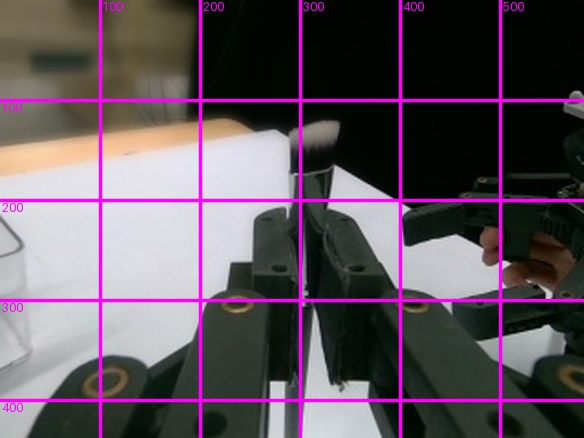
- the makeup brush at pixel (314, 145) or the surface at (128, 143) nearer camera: makeup brush at pixel (314, 145)
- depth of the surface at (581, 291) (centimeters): 18.7
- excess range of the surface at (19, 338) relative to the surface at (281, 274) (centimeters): 13.7
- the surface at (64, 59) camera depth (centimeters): 134.5
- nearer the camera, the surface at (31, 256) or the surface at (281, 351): surface at (281, 351)
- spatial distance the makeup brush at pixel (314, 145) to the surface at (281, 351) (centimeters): 4.4
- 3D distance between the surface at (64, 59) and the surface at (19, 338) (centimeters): 145.4
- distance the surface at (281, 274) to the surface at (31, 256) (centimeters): 29.4
